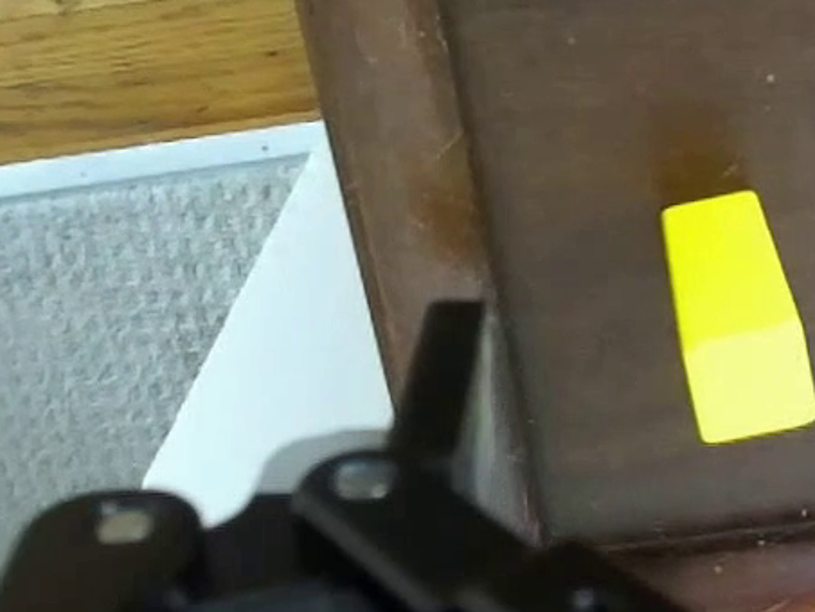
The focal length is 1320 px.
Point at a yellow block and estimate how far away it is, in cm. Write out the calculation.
Location: (751, 391)
Edges: (679, 327), (793, 305)
Apparent size = √((793 − 679)² + (327 − 305)²) = 116 px
Actual size ≈ 2.7 cm
Depth = focal length × actual size / apparent size = 1320 × 2.7 / 116 = 30.7 cm
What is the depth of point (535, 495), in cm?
41.7
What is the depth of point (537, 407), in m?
0.404
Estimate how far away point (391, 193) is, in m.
0.348
